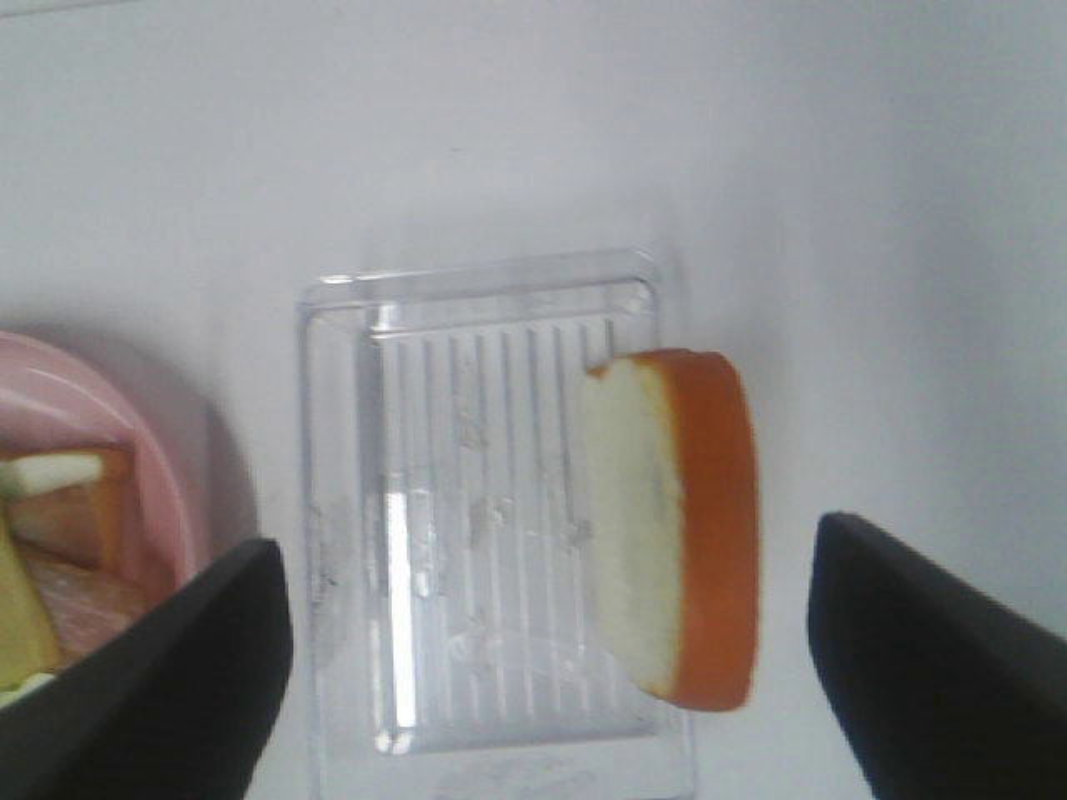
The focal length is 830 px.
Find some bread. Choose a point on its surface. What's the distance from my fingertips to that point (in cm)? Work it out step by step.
Where the fingertips would meet: at (535, 586), depth ≈ 12.0 cm
Bread: at (669, 429), depth ≈ 21.8 cm
Forward = object depth − fingertip depth = 21.8 − 12.0 = 9.8 cm
Right of the fingertips ≈ 3.5 cm
Down from the fingertips ≈ -1.6 cm
Total distance = √(forward² + right² + down²) = √(9.8² + 3.5² + (-1.6)²) = 10.5 cm
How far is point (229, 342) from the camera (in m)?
0.357
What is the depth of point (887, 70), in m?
0.348
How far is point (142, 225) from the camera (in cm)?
36.3
